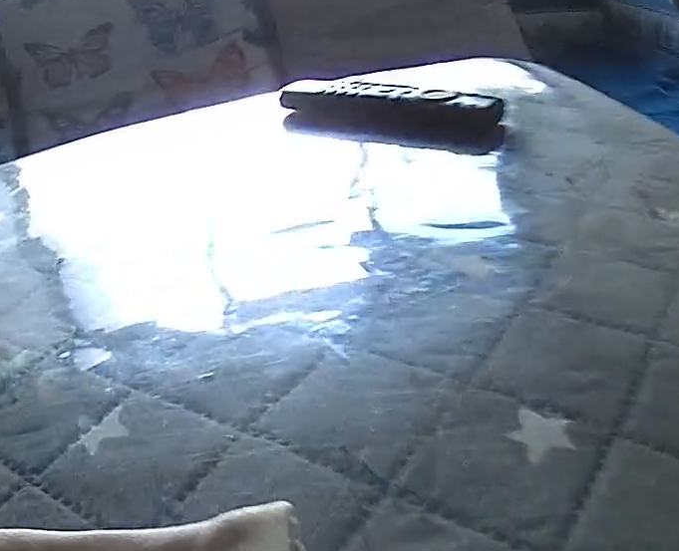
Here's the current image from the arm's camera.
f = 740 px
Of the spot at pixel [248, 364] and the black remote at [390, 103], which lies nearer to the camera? the spot at pixel [248, 364]
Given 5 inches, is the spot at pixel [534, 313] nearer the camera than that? no
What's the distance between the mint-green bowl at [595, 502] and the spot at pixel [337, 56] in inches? not in the image
